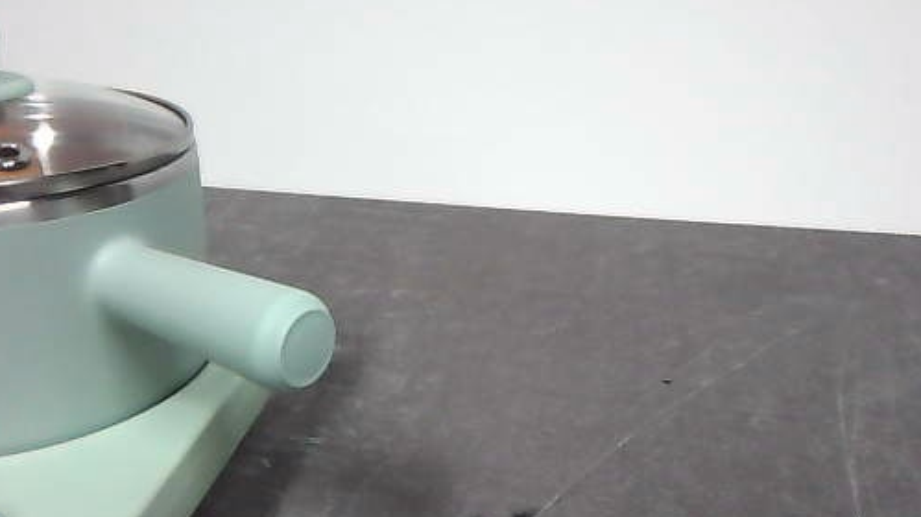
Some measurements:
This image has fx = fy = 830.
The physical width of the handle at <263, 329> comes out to 2.7 centimetres.
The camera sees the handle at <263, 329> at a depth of 24.1 centimetres.
